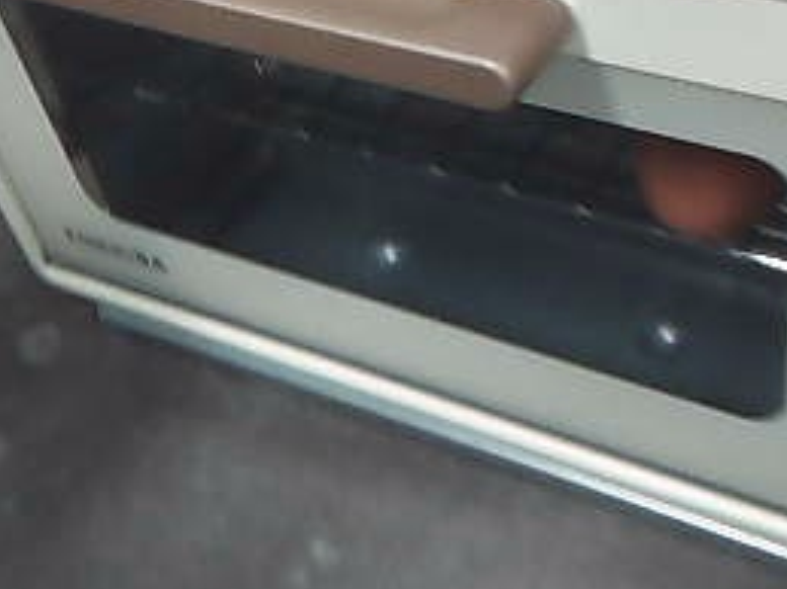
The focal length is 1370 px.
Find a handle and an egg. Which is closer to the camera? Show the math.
Handle: at (463, 44), depth: about 25.6 cm
Egg: at (706, 192), depth: about 32.6 cm
Depths: 25.6 < 32.6
Closer to the camera: handle
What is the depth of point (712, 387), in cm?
34.2
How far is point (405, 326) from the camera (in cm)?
39.2
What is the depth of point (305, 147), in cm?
50.6
